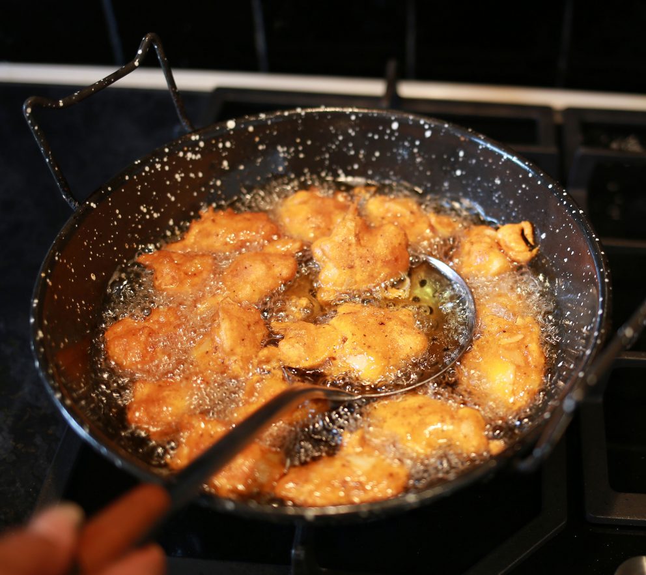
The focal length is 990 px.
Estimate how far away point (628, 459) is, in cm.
48.5
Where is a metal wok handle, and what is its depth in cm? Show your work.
Location: (88, 92)
Endpoints: (40, 148), (167, 58)
Size in the image = √((167 - 40)² + (148 - 58)²) = 156 px
Real size ≈ 7.5 cm
Distance from the camera = focal length × real size / size in the image = 990 × 7.5 / 156 = 47.6 cm
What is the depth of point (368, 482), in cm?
41.8
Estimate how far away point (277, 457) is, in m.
0.434
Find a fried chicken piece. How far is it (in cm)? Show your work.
Location: (353, 342)
Endpoints: (278, 346), (426, 338)
Size in the image = √((426 - 278)² + (346 - 338)²) = 148 px
Real size ≈ 7.1 cm
Distance from the camera = focal length × real size / size in the image = 990 × 7.1 / 148 = 47.5 cm
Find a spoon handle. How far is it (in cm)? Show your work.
Location: (183, 487)
Endpoints: (72, 569), (324, 387)
Size in the image = √((324 - 72)² + (569 - 387)²) = 311 px
Real size ≈ 11.0 cm
Distance from the camera = focal length × real size / size in the image = 990 × 11.0 / 311 = 35.0 cm
